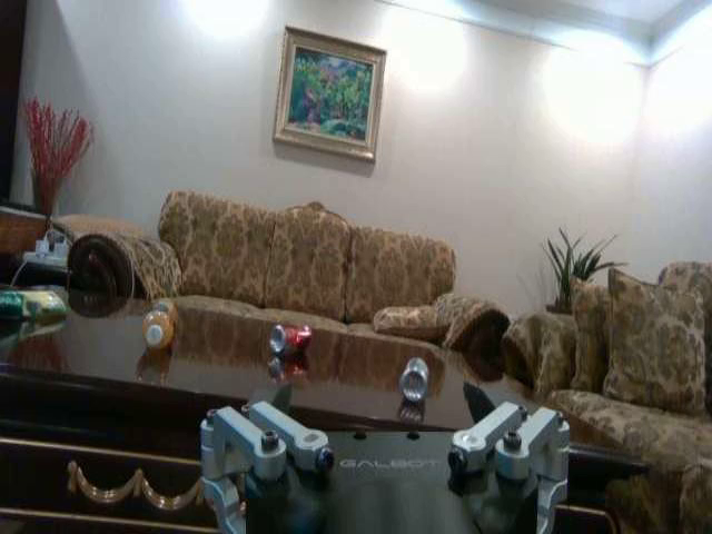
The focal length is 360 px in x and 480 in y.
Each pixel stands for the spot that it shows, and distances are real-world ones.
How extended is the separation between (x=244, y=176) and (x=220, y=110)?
1.332 feet

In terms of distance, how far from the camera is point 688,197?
2.52 metres

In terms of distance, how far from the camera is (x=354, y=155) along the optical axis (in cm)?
279.8

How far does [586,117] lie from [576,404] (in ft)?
7.63

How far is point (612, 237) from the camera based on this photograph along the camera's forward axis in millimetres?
3001

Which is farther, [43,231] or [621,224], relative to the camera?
[621,224]

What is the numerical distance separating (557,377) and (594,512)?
0.93m

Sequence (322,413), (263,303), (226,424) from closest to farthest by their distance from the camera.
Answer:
1. (226,424)
2. (322,413)
3. (263,303)

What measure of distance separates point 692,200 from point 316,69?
2.78 meters

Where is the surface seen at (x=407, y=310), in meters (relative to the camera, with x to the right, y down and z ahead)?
(0.284, 0.173, 2.127)

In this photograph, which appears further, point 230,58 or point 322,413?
point 230,58

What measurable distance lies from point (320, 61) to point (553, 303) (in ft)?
7.77

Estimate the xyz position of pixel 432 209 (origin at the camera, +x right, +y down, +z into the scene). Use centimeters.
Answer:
(58.0, -37.2, 287.7)

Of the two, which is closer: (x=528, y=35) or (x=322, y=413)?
(x=322, y=413)

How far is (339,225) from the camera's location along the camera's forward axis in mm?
2560

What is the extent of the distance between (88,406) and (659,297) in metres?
1.94

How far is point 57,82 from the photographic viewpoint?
2.59 metres

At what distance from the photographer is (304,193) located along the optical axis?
278.3 cm

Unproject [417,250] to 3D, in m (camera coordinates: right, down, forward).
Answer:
(0.411, -0.111, 2.551)

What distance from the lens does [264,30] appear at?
273.5 cm

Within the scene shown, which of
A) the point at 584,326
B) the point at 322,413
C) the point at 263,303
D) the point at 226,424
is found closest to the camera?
the point at 226,424

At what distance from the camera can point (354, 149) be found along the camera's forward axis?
110.47 inches

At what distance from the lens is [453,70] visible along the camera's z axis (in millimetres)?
2880
